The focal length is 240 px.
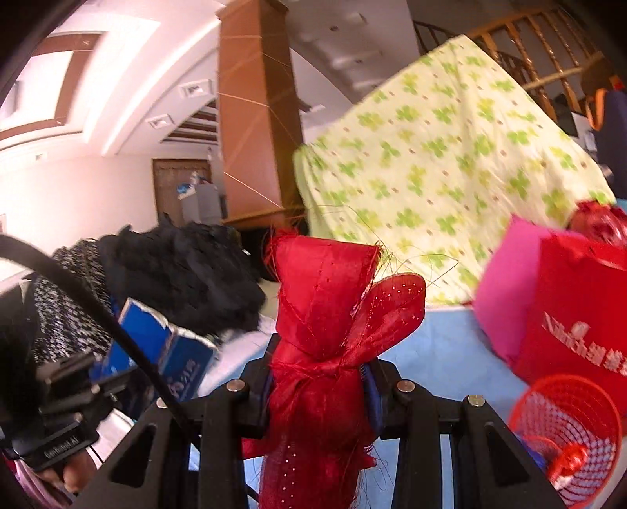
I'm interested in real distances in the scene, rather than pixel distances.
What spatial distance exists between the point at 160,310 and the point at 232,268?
14.91 inches

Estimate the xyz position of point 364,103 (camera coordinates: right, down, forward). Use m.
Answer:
(0.249, -0.924, 1.032)

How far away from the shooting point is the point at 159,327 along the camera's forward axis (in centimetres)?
13.8

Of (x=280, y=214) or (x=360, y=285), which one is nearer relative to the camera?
(x=360, y=285)

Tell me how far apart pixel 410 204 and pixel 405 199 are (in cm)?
3.2

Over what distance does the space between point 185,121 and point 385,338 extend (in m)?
4.309

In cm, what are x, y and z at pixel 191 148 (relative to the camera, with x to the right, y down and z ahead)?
(-260.2, -264.2, 395.5)

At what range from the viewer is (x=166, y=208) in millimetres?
3780

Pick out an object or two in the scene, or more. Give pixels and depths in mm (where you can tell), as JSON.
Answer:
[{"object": "bunched red ribbon bow", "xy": [333, 313], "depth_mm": 84}, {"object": "red mesh basket", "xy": [568, 427]}, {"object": "red shopping bag", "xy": [580, 313]}, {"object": "pink cushion", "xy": [506, 290], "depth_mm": 483}]

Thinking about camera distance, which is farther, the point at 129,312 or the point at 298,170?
the point at 298,170

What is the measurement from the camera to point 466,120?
746mm

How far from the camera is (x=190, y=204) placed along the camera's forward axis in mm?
3906

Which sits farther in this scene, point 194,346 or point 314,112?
point 314,112

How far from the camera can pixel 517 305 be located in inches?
16.79

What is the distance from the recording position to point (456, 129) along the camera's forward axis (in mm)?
844

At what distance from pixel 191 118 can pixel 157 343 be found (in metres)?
4.185

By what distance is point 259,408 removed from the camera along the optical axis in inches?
2.67

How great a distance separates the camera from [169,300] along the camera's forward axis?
0.728m
